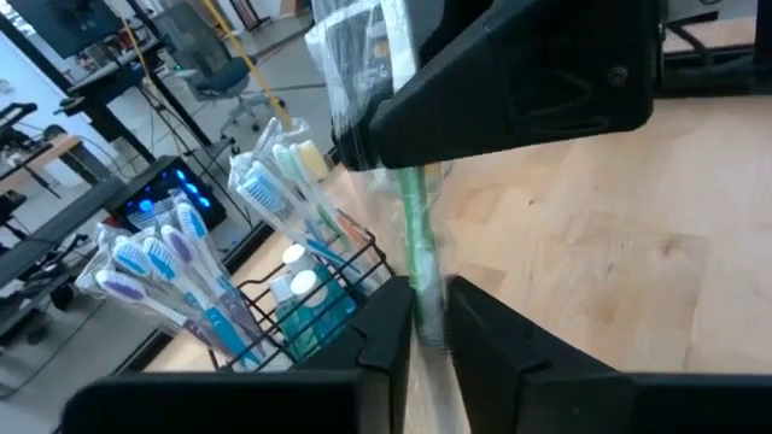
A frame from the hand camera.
Query: Would a small move of the gripper to the camera's right take it farther from the small blue bottle located at (304, 344)?
[a] yes
[b] no
Result: a
Query: From the camera's point of view, which way should the gripper move to get away from the white cap located at (304, 282), left or right?
[a] left
[b] right
Result: b
